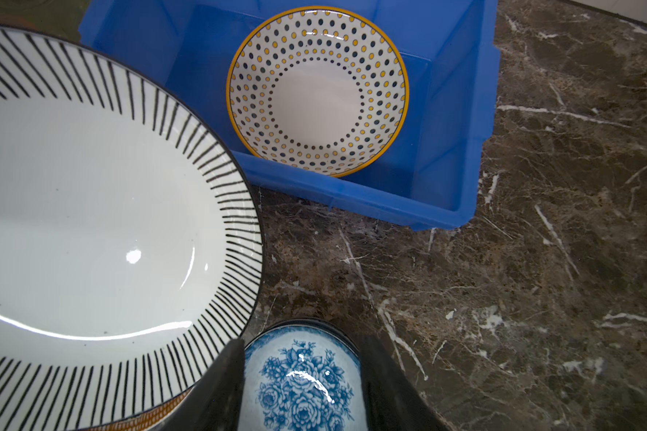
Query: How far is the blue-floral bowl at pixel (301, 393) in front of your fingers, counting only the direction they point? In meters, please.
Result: Roughly 0.062 meters.
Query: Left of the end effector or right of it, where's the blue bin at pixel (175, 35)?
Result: Left.
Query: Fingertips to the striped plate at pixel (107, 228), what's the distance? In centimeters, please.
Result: Roughly 13.7 centimeters.
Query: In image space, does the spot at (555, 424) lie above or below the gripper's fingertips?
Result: Below.
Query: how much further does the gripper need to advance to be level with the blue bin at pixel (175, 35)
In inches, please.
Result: Roughly 12.4 inches.
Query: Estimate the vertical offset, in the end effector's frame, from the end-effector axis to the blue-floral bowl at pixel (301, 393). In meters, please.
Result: Down 0.143 meters.
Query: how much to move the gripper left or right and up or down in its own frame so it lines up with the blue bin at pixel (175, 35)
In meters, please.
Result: Left 0.160 meters, up 0.134 meters.
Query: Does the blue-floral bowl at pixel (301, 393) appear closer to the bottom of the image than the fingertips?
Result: Yes.
